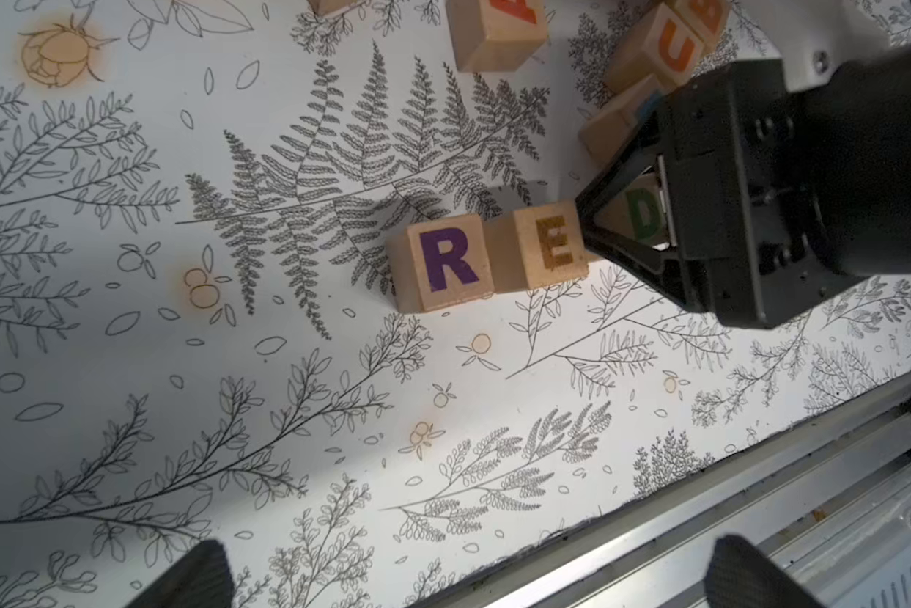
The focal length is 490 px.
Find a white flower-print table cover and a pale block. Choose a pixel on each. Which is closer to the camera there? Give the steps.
White flower-print table cover: pixel (87, 179), depth: about 15.9 cm
Pale block: pixel (498, 23), depth: about 19.1 cm
Depths: 15.9 < 19.1
Closer to the camera: white flower-print table cover
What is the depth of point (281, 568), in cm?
17.4
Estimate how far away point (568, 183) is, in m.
0.235
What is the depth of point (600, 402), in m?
0.233
